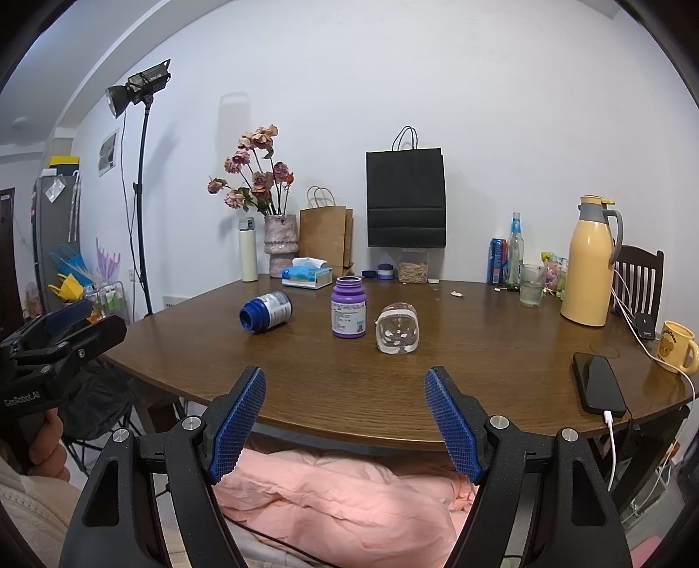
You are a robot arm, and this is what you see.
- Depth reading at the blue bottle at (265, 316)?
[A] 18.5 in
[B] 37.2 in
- A
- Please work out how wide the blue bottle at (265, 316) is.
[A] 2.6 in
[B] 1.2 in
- A
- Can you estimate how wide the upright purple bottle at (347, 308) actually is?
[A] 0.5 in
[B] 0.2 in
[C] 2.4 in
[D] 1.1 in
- C
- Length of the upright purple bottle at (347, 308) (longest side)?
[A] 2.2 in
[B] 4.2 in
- B
